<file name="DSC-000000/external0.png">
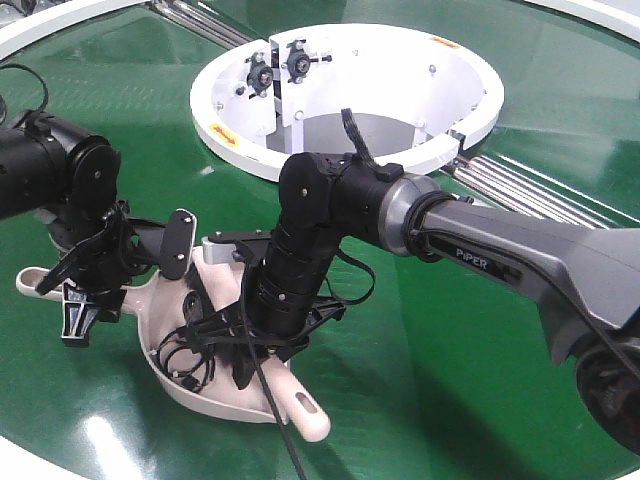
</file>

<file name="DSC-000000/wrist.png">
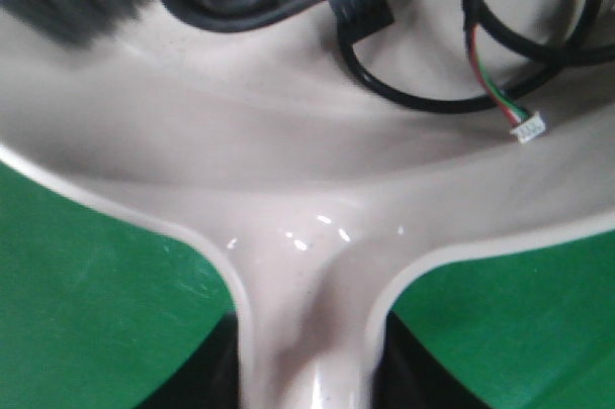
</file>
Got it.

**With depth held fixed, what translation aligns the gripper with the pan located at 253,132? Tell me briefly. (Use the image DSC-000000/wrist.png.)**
1.6 centimetres left and 4.3 centimetres up, roughly.

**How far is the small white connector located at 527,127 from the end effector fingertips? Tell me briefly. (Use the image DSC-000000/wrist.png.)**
Estimated at 7.2 centimetres.

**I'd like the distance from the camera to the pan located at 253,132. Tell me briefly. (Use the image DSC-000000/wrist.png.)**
About 14.0 centimetres.

